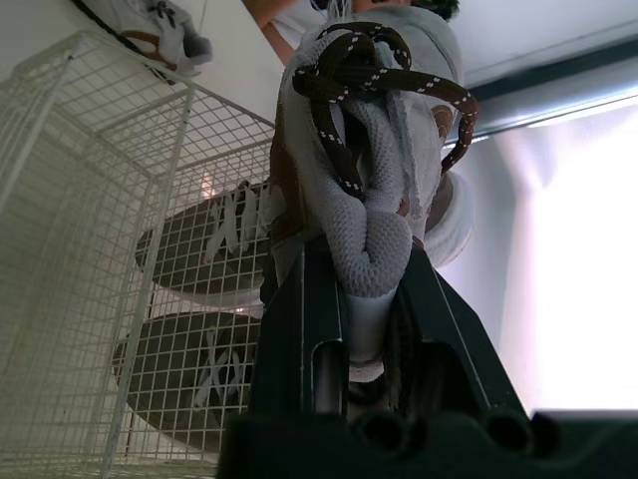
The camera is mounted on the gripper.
What's the 3D distance pixel x=370, y=62 to pixel x=381, y=306? Report lengths in centimetres. Number only.
5
What's the camera depth reading for pixel x=381, y=306? Report lengths in centimetres. Number only.
7
What distance separates pixel x=606, y=457 from the camera? Report lengths in centimetres. Number only.
5
What distance separates pixel x=595, y=231 from the camera? Report lengths in centimetres. Number only.
93
Which one is more distant from the lens: pixel x=432, y=23 or pixel x=323, y=218?
pixel x=432, y=23
the depth at pixel x=370, y=62? Report lengths in centimetres. Number only.
9
What's the depth of pixel x=310, y=91 in this frame? Report lengths in centimetres. Number only.
8
